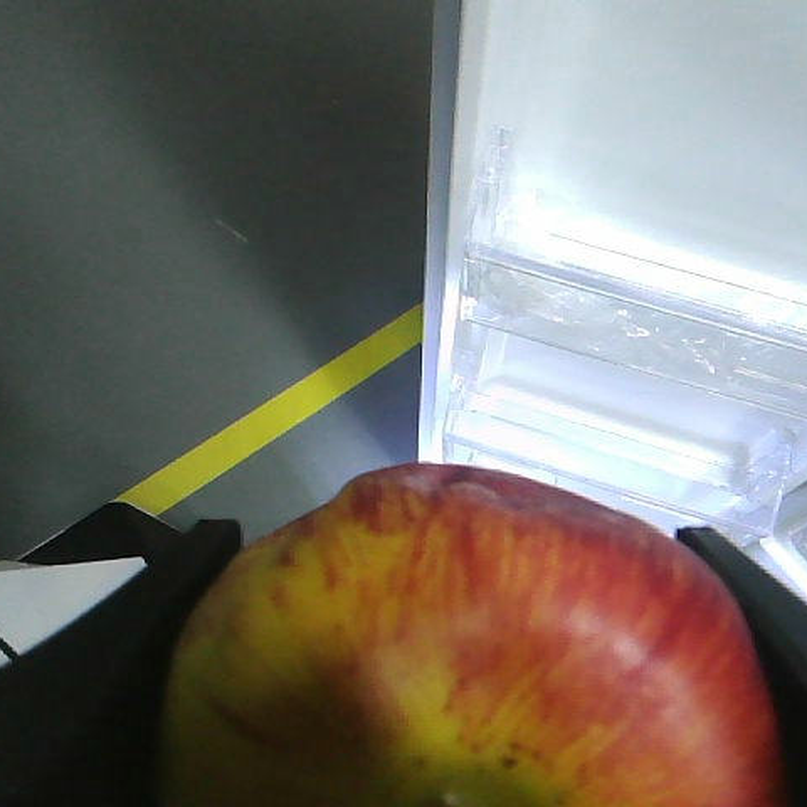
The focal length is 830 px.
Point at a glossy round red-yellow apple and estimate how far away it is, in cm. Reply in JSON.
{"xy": [469, 638], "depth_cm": 8.1}
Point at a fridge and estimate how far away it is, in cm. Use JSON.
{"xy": [622, 310], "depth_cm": 43.7}
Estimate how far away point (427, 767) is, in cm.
7.8
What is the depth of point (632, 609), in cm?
8.5
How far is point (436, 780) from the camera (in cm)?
7.8
